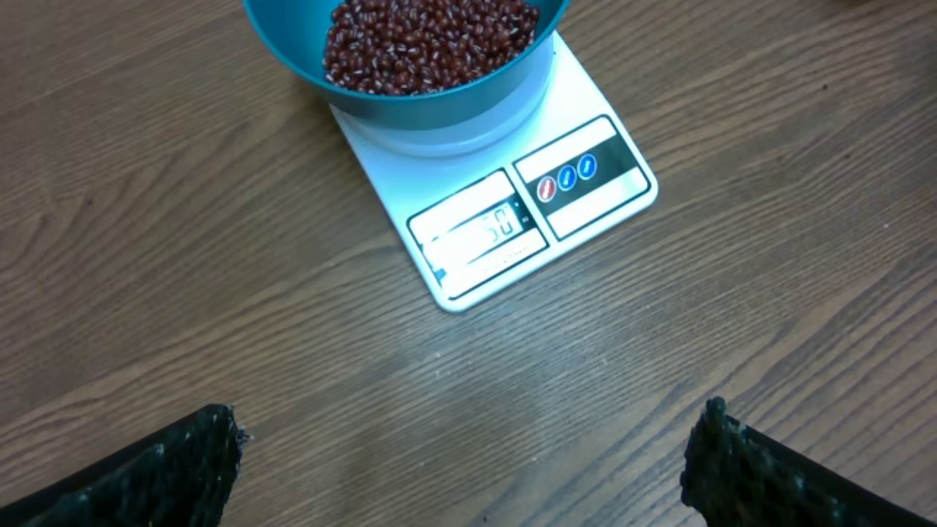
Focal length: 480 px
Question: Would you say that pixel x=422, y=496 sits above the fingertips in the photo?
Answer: No.

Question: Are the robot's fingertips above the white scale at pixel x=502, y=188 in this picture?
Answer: No.

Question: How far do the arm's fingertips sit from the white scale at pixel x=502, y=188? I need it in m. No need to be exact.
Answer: 0.21 meters.

